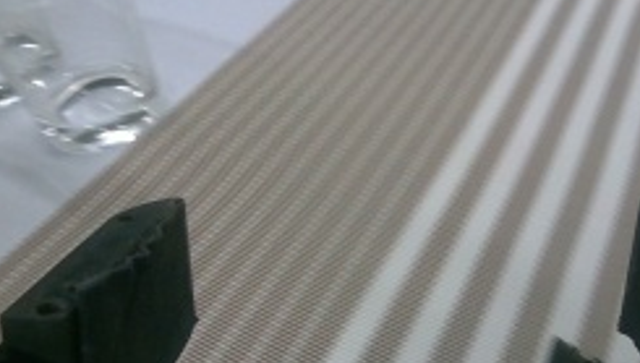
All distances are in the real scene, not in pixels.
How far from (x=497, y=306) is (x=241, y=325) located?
0.099 m

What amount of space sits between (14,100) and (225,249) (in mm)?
180

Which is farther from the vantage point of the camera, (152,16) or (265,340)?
(152,16)

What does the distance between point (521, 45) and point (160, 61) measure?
8.56 inches

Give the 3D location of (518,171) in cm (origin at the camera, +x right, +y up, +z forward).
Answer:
(9.4, 0.5, 26.2)

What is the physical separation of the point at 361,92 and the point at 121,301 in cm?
25.2

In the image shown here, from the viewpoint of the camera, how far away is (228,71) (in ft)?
1.113

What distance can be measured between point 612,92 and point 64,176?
0.945ft

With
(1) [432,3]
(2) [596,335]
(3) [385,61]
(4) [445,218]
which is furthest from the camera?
(1) [432,3]

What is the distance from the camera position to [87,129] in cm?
29.4

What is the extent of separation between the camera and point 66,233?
26.4 centimetres

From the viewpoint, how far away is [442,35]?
34.5cm

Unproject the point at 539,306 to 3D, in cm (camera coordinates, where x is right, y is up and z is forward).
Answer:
(8.5, -4.8, 21.3)

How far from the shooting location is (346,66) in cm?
33.3

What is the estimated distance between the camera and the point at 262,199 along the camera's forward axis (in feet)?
0.871

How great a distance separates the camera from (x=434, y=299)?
0.720 ft

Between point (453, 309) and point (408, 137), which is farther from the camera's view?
point (408, 137)

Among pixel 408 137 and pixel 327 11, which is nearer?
pixel 408 137

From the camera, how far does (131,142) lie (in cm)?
30.4

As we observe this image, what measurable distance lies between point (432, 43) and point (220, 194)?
0.530ft

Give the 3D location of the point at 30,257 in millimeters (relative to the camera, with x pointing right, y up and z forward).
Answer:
(-127, -34, 257)

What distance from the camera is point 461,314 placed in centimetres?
21.3

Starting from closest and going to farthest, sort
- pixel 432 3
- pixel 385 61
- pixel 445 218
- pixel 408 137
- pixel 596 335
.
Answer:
pixel 596 335 < pixel 445 218 < pixel 408 137 < pixel 385 61 < pixel 432 3
